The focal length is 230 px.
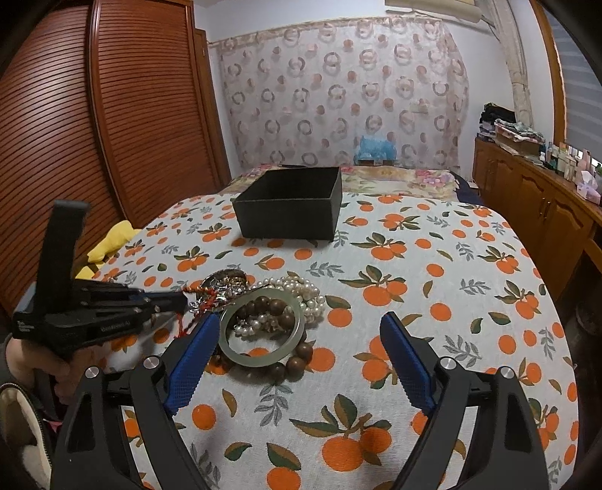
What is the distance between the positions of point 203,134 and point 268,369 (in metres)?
1.442

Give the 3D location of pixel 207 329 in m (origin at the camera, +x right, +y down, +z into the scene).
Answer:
(-0.043, 0.035, 0.099)

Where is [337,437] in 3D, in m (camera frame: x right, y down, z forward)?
(0.024, 0.117, 0.113)

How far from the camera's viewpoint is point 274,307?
6.97 inches

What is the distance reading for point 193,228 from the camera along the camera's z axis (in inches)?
14.71

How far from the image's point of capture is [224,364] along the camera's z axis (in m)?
0.167

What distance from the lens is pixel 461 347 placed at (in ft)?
0.473

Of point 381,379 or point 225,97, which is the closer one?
point 381,379

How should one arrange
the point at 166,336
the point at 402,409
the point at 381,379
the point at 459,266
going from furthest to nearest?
1. the point at 459,266
2. the point at 166,336
3. the point at 381,379
4. the point at 402,409

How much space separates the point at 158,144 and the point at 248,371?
45.97 inches

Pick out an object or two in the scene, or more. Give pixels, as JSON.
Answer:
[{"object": "cream pearl strand", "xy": [305, 293]}, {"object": "pale green jade bangle", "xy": [264, 327]}]

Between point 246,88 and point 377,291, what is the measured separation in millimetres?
2365

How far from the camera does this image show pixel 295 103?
181.6 cm

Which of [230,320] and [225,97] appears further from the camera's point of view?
[225,97]

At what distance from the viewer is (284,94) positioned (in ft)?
5.824

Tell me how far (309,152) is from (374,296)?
83.75 inches

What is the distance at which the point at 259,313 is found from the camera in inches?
7.40

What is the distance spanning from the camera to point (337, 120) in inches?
72.05
